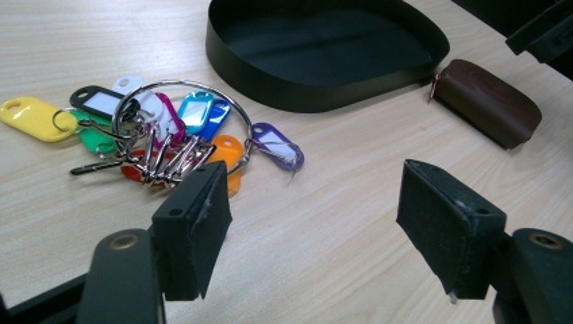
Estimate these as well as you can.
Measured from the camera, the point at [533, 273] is 5 centimetres away.
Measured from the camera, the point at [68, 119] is 17 centimetres away.
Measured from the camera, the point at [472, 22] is 51 centimetres away.
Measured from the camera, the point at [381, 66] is 32 centimetres away.
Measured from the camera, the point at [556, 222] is 25 centimetres away.
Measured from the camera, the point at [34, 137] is 16 centimetres away.
